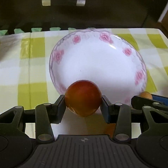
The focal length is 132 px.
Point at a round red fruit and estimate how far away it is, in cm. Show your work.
Position in the image: (83, 97)
Opposite edges: (73, 113), (93, 82)
Size in pixels = sqrt((93 - 73)**2 + (113 - 82)**2) = 37 px
Physical size ~ 4.0 cm
Distance from the camera = focal length * physical size / size in pixels = 132 * 4.0 / 37 = 14.3 cm
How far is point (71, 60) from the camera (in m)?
0.259
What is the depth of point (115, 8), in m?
0.294
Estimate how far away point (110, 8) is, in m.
0.292
